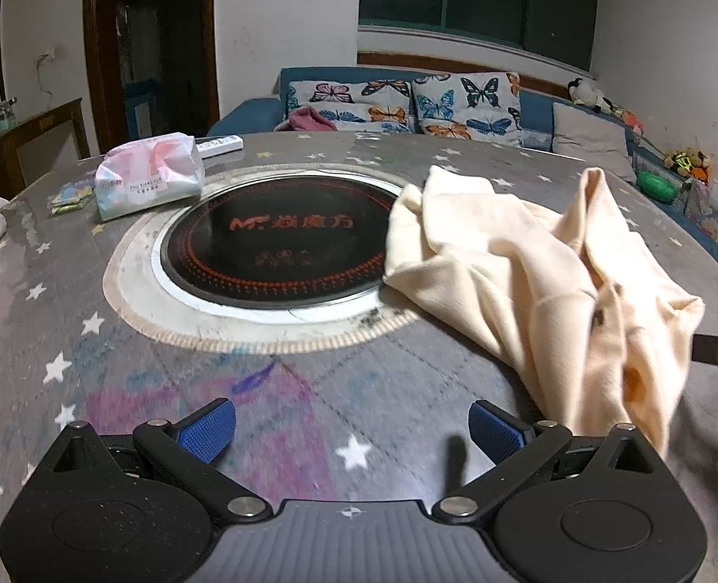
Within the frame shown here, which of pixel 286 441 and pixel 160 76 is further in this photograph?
pixel 160 76

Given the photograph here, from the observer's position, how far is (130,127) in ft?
7.773

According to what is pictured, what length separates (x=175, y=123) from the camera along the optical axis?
3066mm

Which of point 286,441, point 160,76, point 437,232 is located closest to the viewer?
point 286,441

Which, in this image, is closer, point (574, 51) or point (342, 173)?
point (342, 173)

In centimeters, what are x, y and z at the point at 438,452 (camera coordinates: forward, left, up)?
(15.1, -3.7, -7.3)

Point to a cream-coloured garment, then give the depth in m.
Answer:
[537,274], 0.191 m

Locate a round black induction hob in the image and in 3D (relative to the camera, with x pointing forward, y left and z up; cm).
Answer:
(278, 244), at (29.2, 6.6, 3.9)

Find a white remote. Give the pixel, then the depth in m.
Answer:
(219,144), 0.476 m

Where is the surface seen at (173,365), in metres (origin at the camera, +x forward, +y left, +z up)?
(0.182, 0.105, -0.041)

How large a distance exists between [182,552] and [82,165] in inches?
29.99

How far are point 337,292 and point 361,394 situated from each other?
0.087 meters

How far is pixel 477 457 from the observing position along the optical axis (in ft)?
0.488

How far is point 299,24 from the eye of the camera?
1.563 metres

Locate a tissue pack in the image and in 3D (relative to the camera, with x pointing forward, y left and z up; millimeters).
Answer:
(151, 181), at (320, 215, 118)

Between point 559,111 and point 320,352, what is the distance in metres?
2.303

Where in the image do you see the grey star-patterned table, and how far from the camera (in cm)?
[361, 362], 19.4 cm

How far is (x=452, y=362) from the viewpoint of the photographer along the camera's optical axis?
195 mm

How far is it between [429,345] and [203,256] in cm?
19.3

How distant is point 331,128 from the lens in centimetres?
148.1

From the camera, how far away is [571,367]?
0.144m

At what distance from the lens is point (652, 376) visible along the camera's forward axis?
0.416ft
